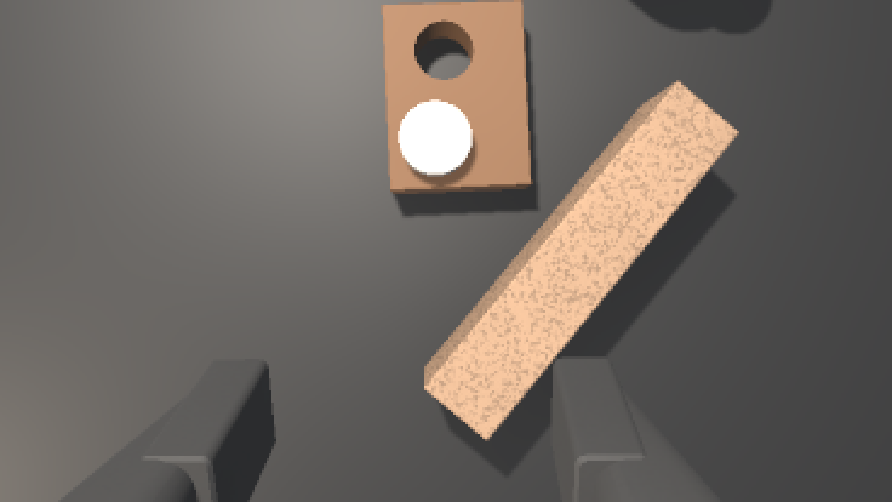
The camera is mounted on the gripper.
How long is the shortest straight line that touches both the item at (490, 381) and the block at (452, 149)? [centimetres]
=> 2
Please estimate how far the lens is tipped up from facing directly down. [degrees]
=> 1
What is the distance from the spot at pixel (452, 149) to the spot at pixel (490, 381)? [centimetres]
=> 10
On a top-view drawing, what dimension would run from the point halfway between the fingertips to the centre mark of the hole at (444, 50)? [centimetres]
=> 11
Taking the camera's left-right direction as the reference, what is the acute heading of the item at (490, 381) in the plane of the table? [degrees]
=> 50
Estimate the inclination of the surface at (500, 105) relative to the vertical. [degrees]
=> 90
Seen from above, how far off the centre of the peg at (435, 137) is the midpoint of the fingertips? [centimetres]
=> 7
